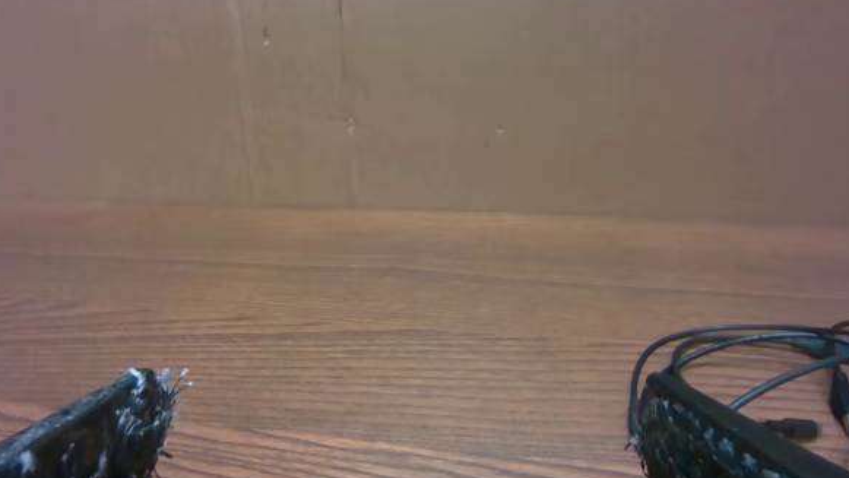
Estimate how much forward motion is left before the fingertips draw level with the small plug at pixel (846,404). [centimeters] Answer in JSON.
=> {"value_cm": 16.7}
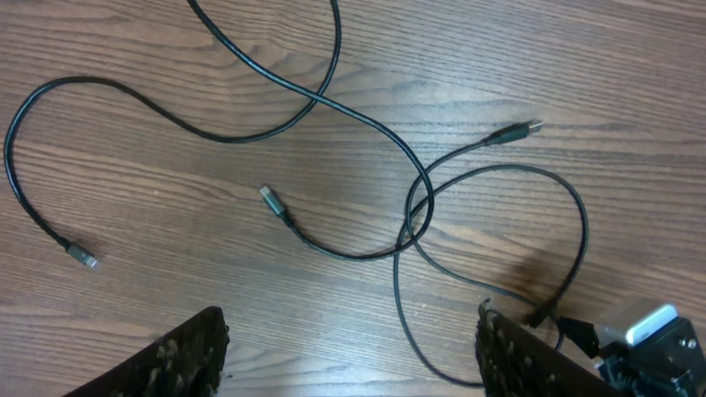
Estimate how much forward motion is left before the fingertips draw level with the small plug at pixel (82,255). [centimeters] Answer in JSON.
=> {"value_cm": 20.6}
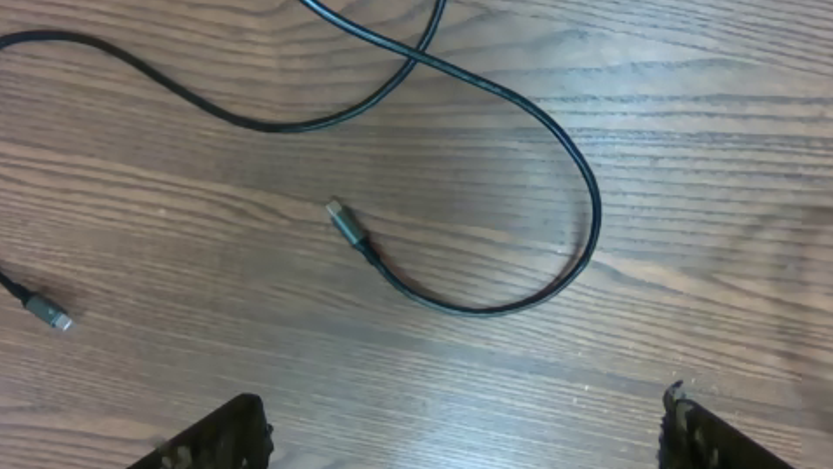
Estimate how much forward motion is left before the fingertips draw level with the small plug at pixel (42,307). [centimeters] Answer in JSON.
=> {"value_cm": 20.9}
